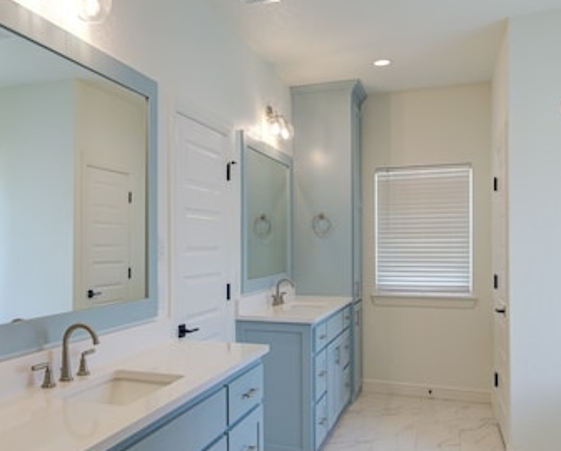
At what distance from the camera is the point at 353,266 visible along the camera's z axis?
4672 millimetres

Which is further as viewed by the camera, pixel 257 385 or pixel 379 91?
pixel 379 91

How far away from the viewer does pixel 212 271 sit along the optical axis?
10.3ft

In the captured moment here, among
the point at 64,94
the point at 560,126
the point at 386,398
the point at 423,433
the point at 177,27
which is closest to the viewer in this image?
the point at 64,94

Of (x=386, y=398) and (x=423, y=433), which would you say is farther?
(x=386, y=398)

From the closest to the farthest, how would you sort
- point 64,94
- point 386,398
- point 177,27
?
1. point 64,94
2. point 177,27
3. point 386,398

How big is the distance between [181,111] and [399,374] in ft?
11.2

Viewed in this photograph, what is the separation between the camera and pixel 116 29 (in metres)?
2.23

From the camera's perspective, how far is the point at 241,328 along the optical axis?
137 inches

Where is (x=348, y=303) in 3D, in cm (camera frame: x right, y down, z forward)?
(51, 61, 443)

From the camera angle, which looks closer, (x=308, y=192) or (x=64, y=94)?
(x=64, y=94)

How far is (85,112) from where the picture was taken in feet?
6.58

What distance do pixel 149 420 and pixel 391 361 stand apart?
401cm

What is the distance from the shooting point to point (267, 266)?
13.4 feet

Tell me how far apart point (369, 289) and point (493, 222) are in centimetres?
121

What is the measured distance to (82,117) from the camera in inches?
78.1

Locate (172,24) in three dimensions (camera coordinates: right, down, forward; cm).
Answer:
(-55, -101, 274)

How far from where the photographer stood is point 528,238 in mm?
3561

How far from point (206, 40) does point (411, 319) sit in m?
3.18

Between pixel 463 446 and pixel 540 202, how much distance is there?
1.71 meters

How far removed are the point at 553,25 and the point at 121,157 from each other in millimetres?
2755

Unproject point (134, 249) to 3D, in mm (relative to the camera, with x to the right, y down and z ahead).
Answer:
(-630, 104, 2312)

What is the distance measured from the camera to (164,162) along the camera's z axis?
260 cm
